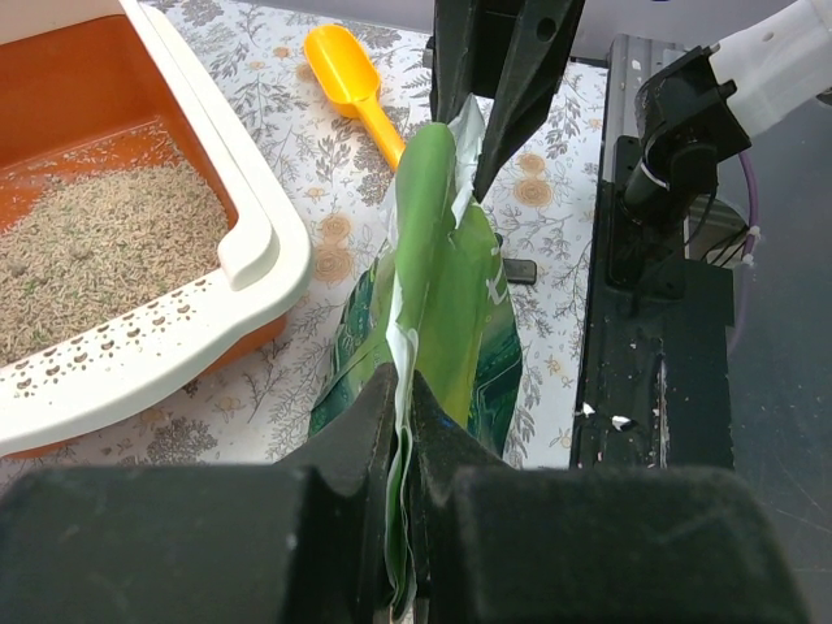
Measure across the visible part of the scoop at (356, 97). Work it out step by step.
Physical span ≈ 5.3 cm
Edge pixels: (336, 110), (379, 83)
Span in the image = √((379 − 336)² + (110 − 83)²) = 51 px
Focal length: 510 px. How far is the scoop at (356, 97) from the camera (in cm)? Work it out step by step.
Depth = focal length × physical span ÷ span in the image = 510 × 5.3 ÷ 51 = 53.0 cm
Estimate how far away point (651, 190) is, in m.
0.453
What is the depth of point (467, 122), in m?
0.238
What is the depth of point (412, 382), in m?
0.127
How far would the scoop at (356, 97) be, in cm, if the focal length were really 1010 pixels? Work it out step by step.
Depth = focal length × physical span ÷ span in the image = 1010 × 5.3 ÷ 51 = 105.0 cm
